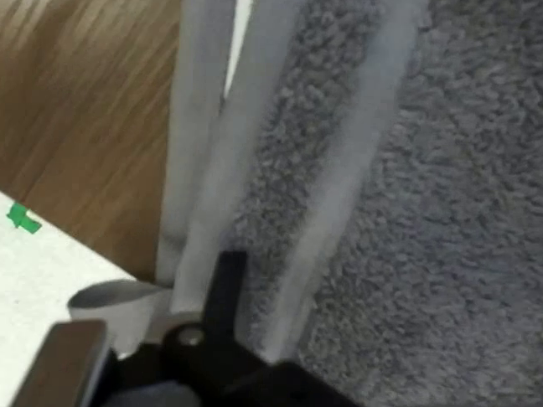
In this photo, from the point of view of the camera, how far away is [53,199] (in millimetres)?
184

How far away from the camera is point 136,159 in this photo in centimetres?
17.5

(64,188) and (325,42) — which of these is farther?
(64,188)

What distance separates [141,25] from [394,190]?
0.254 ft

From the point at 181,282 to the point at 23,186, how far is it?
54 mm

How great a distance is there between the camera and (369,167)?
15.4cm

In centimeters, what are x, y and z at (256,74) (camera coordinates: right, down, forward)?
(-0.3, -3.1, 14.7)

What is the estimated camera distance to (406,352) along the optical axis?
17.4 centimetres

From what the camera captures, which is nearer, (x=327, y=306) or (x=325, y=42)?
(x=325, y=42)

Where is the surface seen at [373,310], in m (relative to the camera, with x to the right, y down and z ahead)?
(0.029, 0.030, 0.171)

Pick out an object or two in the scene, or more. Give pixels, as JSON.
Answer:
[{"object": "towel", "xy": [490, 111]}]

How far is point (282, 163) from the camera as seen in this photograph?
0.507 ft

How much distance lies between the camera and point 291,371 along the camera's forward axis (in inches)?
3.76

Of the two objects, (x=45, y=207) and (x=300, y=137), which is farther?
(x=45, y=207)

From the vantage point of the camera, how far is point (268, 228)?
16.2 cm

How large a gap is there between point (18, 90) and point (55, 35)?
0.02m

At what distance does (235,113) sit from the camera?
0.497 feet

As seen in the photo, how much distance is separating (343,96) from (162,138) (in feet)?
0.17
